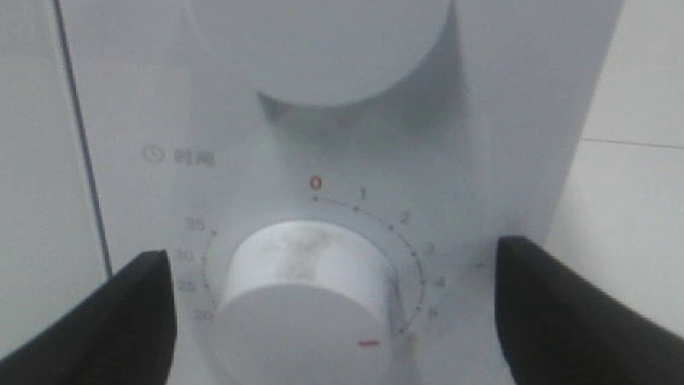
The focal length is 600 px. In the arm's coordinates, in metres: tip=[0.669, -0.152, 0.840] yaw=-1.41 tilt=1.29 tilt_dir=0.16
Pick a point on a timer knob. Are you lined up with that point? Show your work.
Timer knob: at (305, 308)
Where the gripper would land, going straight down: (329, 283)
Error right in the picture ≈ -0.004 m
Error up in the picture ≈ -0.007 m
Picture right, in the arm's axes = (cos(yaw), sin(yaw)) = (cos(-1.41), sin(-1.41)) = (0.160, -0.987)
Picture up, in the arm's axes = (-sin(yaw), cos(yaw)) = (0.987, 0.160)
Move = error right × picture right + error up × picture up = -0.004 × (0.160, -0.987) + (-0.007) × (0.987, 0.160) = (-0.008, 0.003) m
Goal = tip + move = (0.669, -0.152) + (-0.008, 0.003) = (0.661, -0.149) m
Length of the move = √((-0.008)² + 0.003²) = 0.009 m
Lined up (within 0.02 m)? 0.009 < 0.02, so yes
